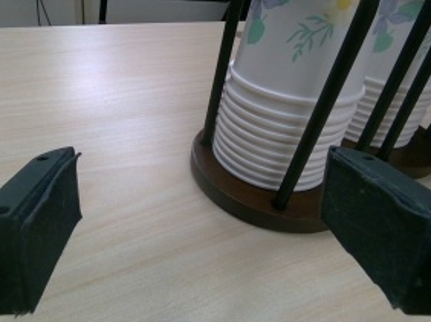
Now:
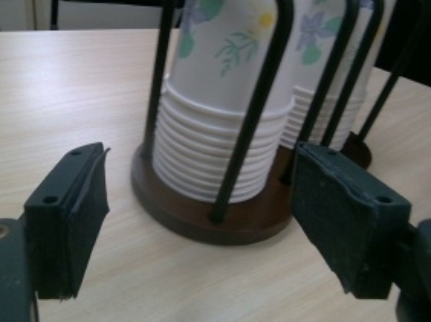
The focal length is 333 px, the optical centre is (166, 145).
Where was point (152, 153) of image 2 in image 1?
[212, 139]
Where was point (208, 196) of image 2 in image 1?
[272, 183]
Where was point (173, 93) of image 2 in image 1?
[239, 80]
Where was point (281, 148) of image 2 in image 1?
[345, 141]
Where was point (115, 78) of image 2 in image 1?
[169, 69]
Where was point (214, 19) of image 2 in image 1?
[288, 3]
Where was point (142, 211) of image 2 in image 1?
[203, 196]
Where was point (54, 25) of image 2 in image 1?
[102, 20]
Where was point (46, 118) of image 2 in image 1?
[106, 106]
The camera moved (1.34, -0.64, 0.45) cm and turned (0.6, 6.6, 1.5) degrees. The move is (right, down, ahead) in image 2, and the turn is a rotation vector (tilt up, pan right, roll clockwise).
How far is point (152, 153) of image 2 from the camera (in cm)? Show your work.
Same point in image 1: (212, 139)
Lens distortion: small
With the camera's turn undone = (212, 139) rotated by (-0.6, -6.6, -1.5) degrees = (173, 142)
Parallax in x = 173 − 152 = 21 px
Pixels from centre = 173 − 166 = 7 px
Depth = (focal length × move right − pixels from centre × move ahead) / parallax = (333 × 1.34 − 7 × 0.45) / 21 = (446.22 − 3.15) / 21 = 443.07 / 21 = 21.1 cm
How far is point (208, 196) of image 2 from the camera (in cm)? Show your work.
Same point in image 1: (272, 183)
Lens distortion: small
With the camera's turn undone = (272, 183) rotated by (-0.6, -6.6, -1.5) degrees = (232, 183)
Parallax in x = 232 − 208 = 24 px
Pixels from centre = 232 − 166 = 66 px
Depth = (focal length × move right − pixels from centre × move ahead) / parallax = (333 × 1.34 − 66 × 0.45) / 24 = (446.22 − 29.7) / 24 = 416.52 / 24 = 17.4 cm
